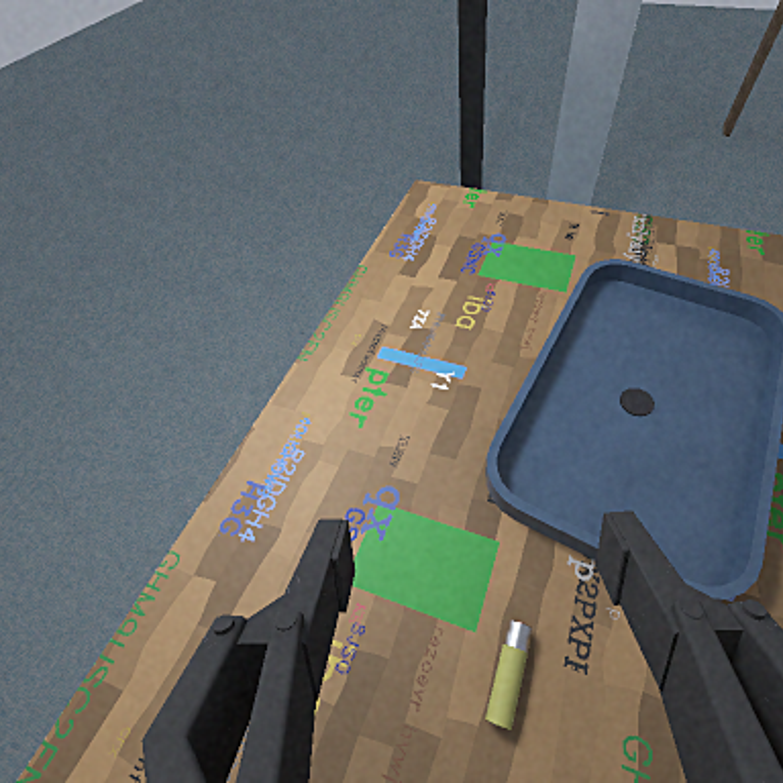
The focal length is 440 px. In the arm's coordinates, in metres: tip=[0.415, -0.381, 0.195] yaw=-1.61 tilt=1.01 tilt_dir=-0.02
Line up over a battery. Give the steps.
Battery: pixel (508, 675)
Going straight down, the gripper lands at: (472, 608)
Error right in the image: about 0.017 m
Error up in the image: about -0.035 m
Image right, in the arm's axes = (cos(yaw), sin(yaw)) = (cos(-1.61), sin(-1.61)) = (-0.039, -0.999)
Image up, in the arm's axes = (-sin(yaw), cos(yaw)) = (0.999, -0.039)
Move = error right * image right + error up * image up = 0.017 * (-0.039, -0.999) + (-0.035) * (0.999, -0.039) = (-0.036, -0.016) m
Goal = tip + move = (0.415, -0.381) + (-0.036, -0.016) = (0.379, -0.397) m
Distance to move = sqrt((-0.036)^2 + (-0.016)^2) = 0.039 m
Already lined up (within 0.02 m)? 0.039 >= 0.02, so no
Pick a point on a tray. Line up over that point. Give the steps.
Tray: pixel (667, 451)
Going straight down, the gripper lands at: (472, 608)
Error right in the image: about 0.148 m
Error up in the image: about 0.099 m
Image right, in the arm's axes = (cos(yaw), sin(yaw)) = (cos(-1.61), sin(-1.61)) = (-0.039, -0.999)
Image up, in the arm's axes = (-sin(yaw), cos(yaw)) = (0.999, -0.039)
Move = error right * image right + error up * image up = 0.148 * (-0.039, -0.999) + 0.099 * (0.999, -0.039) = (0.093, -0.152) m
Goal = tip + move = (0.415, -0.381) + (0.093, -0.152) = (0.508, -0.533) m
Distance to move = sqrt(0.093^2 + (-0.152)^2) = 0.178 m
Already lined up (within 0.02 m)? 0.178 >= 0.02, so no
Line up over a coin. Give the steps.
Coin: pixel (637, 402)
Going straight down, the gripper lands at: (472, 608)
Error right in the image: about 0.137 m
Error up in the image: about 0.140 m
Image right, in the arm's axes = (cos(yaw), sin(yaw)) = (cos(-1.61), sin(-1.61)) = (-0.039, -0.999)
Image up, in the arm's axes = (-sin(yaw), cos(yaw)) = (0.999, -0.039)
Move = error right * image right + error up * image up = 0.137 * (-0.039, -0.999) + 0.140 * (0.999, -0.039) = (0.135, -0.142) m
Goal = tip + move = (0.415, -0.381) + (0.135, -0.142) = (0.550, -0.523) m
Distance to move = sqrt(0.135^2 + (-0.142)^2) = 0.196 m
Already lined up (within 0.02 m)? 0.196 >= 0.02, so no
